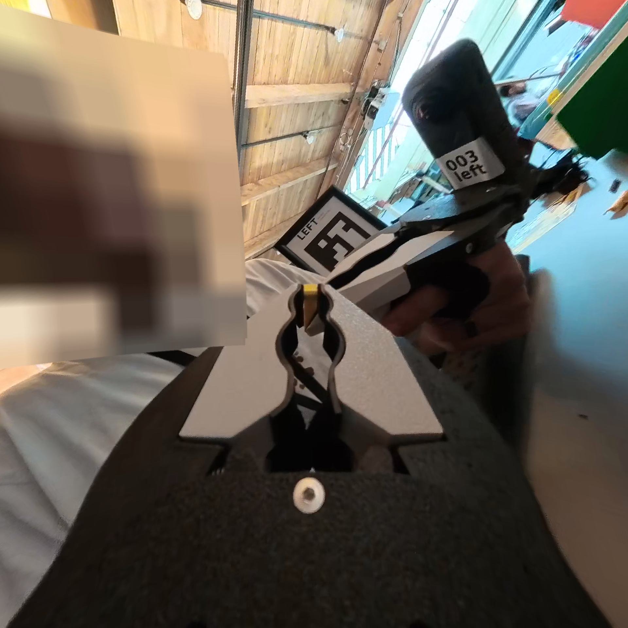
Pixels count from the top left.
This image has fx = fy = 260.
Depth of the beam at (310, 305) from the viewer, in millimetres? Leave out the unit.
146
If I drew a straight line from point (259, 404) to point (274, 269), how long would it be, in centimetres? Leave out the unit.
36.6
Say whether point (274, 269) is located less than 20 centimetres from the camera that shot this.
no
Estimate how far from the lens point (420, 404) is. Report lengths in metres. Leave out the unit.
0.071
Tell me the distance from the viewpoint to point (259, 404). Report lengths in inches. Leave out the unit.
2.8
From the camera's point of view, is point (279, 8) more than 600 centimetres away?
no
